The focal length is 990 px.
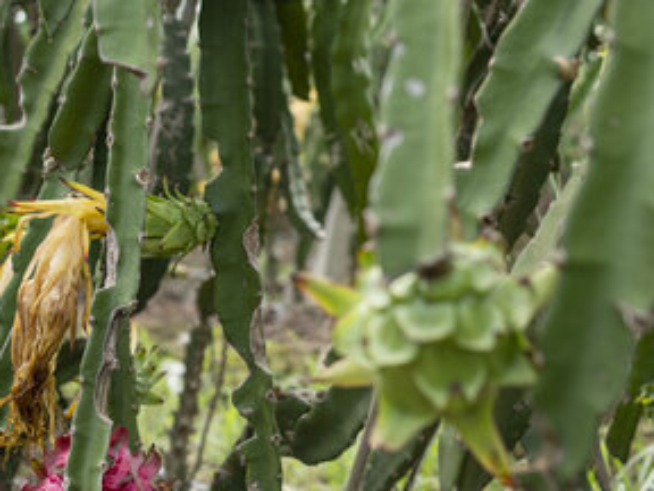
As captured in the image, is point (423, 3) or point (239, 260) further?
point (239, 260)

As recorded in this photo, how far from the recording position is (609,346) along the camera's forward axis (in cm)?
47

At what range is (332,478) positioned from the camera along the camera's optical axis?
2.04 meters

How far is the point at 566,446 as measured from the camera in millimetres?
469

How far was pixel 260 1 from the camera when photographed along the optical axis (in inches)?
58.5

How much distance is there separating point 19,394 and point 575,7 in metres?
0.57

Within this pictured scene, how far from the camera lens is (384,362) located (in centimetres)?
48

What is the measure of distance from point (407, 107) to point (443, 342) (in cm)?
12

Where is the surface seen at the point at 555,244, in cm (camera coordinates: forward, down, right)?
(77, 0, 18)

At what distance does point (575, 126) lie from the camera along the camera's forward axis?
8.60ft

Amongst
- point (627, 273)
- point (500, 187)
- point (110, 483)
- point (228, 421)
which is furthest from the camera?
point (228, 421)

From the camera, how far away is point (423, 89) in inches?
19.4

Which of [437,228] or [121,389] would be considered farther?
[121,389]

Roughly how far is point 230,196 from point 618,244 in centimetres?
54

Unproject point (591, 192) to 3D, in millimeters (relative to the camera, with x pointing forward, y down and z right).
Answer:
(470, -25, 126)

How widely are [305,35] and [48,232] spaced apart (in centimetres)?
88

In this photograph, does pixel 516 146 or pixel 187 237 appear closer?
pixel 516 146

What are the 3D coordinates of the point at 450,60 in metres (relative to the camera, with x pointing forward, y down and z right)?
(0.49, -0.09, 0.06)

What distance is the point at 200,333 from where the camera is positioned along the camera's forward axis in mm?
1587

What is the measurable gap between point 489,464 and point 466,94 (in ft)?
2.51

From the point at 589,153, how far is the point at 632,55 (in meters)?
0.05

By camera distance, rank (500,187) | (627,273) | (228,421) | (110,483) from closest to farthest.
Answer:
(627,273)
(500,187)
(110,483)
(228,421)

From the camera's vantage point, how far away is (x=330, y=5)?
1.61 metres
